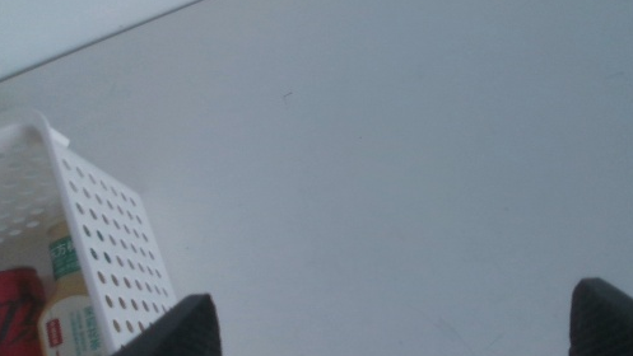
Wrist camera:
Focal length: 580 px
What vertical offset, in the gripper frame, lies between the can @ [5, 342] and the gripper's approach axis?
The can @ [5, 342] is 15.5 cm down.

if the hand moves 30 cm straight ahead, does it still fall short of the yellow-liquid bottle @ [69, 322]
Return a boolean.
False

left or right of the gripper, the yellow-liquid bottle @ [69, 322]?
For the yellow-liquid bottle @ [69, 322], it's left.

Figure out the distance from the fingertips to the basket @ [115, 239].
It's 28.9 cm.

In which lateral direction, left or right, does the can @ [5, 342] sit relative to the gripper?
left

